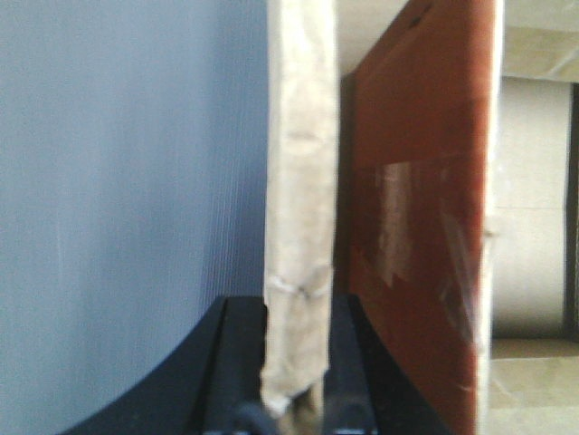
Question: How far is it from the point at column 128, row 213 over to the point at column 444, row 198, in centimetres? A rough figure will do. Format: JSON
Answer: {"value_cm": 24}

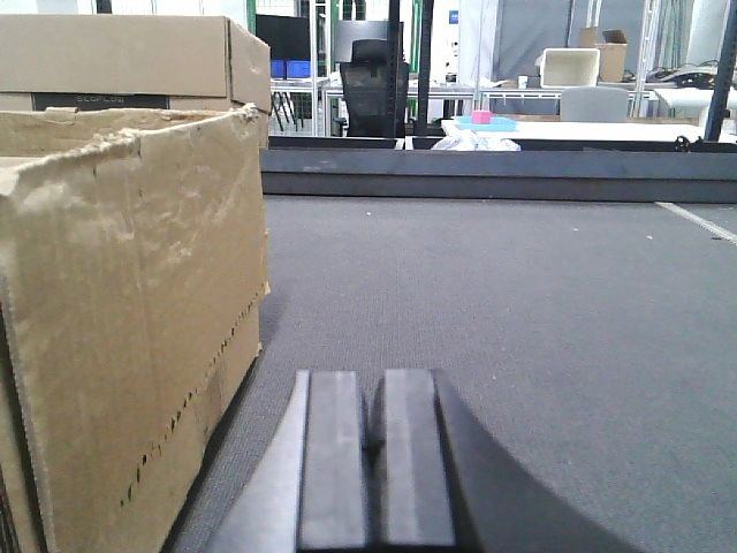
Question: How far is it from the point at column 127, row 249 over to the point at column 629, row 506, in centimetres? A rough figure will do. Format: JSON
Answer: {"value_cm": 29}

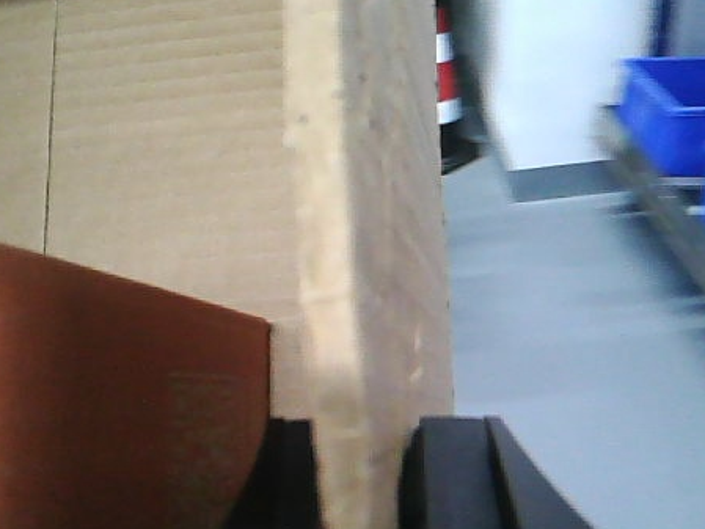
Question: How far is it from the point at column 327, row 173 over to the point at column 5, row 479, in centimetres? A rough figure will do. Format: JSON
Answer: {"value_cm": 9}

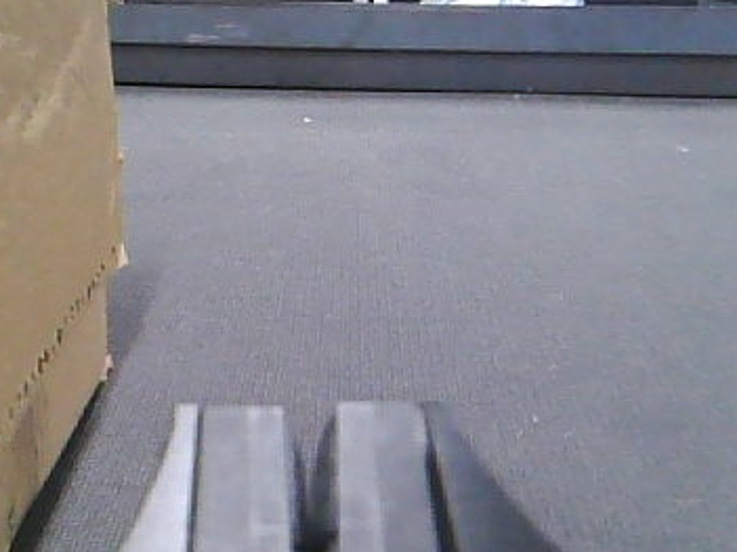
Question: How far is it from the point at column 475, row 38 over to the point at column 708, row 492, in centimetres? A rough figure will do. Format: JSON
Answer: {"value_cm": 65}

